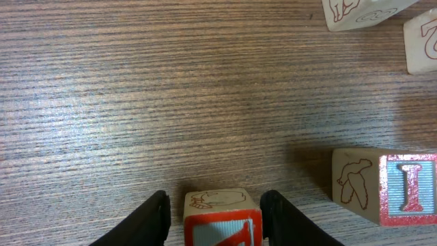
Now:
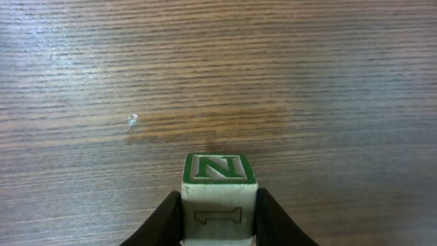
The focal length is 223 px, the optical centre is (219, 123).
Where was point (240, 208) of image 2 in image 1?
moved
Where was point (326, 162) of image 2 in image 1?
out of view
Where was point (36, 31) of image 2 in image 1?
out of view
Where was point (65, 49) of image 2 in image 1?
out of view
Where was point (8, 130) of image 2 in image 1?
out of view
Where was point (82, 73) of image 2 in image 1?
out of view
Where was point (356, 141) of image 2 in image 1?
out of view
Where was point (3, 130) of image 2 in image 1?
out of view
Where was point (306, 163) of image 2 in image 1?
out of view
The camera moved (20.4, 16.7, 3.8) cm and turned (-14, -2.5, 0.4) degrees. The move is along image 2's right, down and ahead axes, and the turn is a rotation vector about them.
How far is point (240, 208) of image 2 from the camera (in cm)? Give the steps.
Match in image 1: it moved, so can't triangulate
Depth by eye ~ 8.8 cm
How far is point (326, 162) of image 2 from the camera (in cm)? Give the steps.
Match in image 1: out of view, so can't triangulate
Depth by eye ~ 13.8 cm
